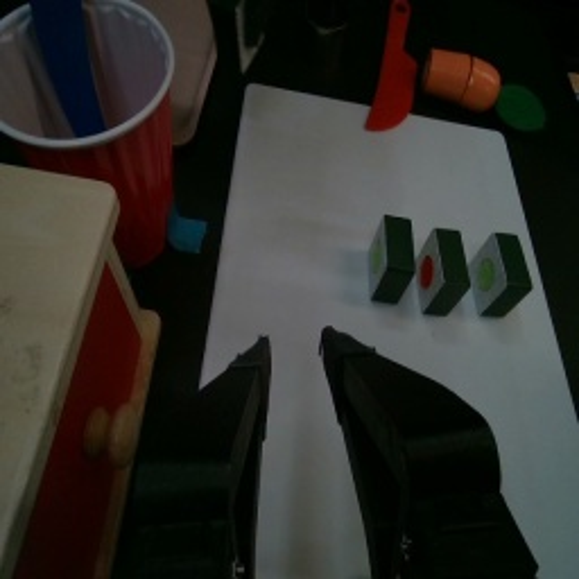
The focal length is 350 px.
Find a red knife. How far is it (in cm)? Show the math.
Location: (392, 68)
Edges: (382, 64), (418, 71)
Size in pixels = √((418 - 382)² + (71 - 64)²) = 37 px
Real size ≈ 3.8 cm
Distance = focal length × real size / size in pixels = 350 × 3.8 / 37 = 35.9 cm
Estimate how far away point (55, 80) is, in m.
0.197
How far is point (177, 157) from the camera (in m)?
0.292
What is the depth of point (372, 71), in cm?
35.8
